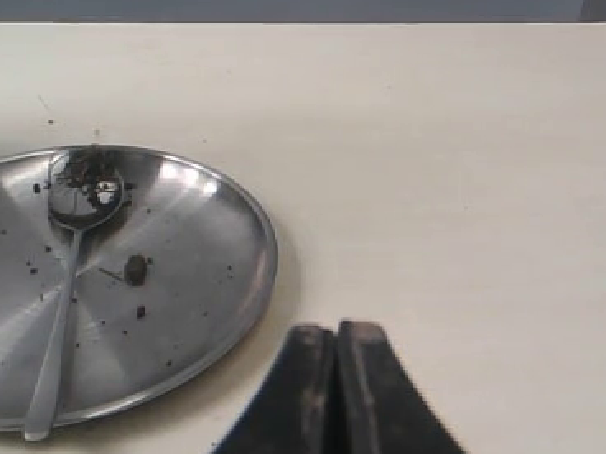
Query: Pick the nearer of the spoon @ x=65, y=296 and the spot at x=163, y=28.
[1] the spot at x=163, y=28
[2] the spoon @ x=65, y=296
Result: [2]
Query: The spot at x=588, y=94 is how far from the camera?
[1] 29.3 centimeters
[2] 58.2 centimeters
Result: [2]
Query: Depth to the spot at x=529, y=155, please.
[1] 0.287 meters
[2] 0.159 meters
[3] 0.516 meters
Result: [3]
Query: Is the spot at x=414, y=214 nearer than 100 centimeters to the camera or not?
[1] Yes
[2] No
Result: [1]
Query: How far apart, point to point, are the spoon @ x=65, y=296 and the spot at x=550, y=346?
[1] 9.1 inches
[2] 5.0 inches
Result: [1]
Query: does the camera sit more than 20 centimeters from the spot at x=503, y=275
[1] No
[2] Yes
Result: [2]
